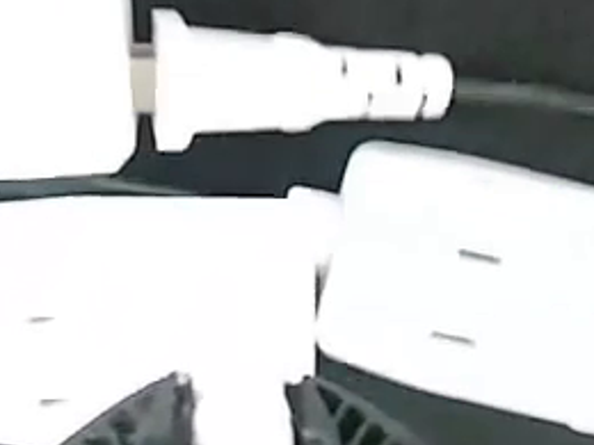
Please estimate how far the point at (519, 363) lies from the point at (540, 108).
(A) 4.0 cm (B) 7.0 cm
A
depth of the neighbour socket at (517, 279)
(A) 6.6 cm (B) 3.1 cm (C) 14.3 cm (D) 1.4 cm
C
Depth estimate for the point at (204, 443), please.
(A) 8.7 cm (B) 12.3 cm
B
Give the depth of the point at (439, 74) relative to the camera.
(A) 14.6 cm (B) 31.0 cm (C) 6.9 cm
A
